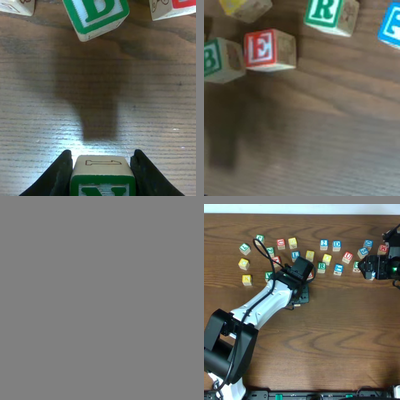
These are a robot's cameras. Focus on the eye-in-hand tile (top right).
Prompt: Work out how far the point at x=318, y=5 is from the camera's viewpoint. Round it.
Response: approx. 32 cm

Prompt: From this vantage point, how far off is the point at x=382, y=183? Round it.
Response: approx. 31 cm

Prompt: Depth to the point at x=204, y=45, please. Round it.
Response: approx. 38 cm

